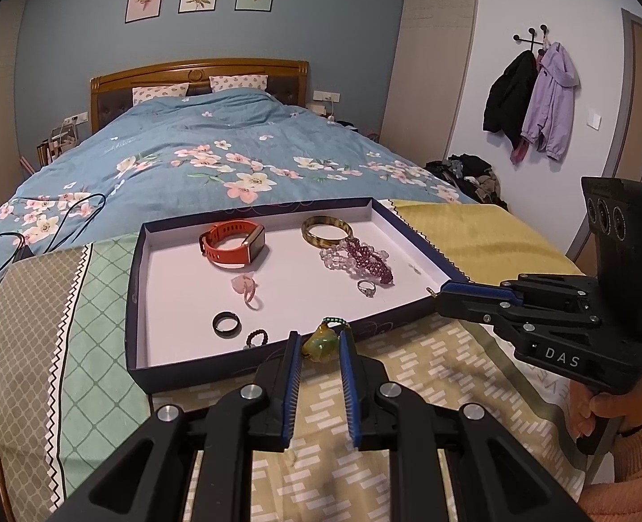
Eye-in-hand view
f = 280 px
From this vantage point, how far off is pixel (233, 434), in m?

Approx. 0.059 meters.

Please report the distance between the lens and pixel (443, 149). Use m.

Approx. 1.891 meters.

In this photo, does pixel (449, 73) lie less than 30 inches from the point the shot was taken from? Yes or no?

No.

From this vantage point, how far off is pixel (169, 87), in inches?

Approx. 57.7 inches.

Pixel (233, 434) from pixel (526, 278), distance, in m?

Approx. 0.211 meters.

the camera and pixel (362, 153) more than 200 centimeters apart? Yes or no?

No.

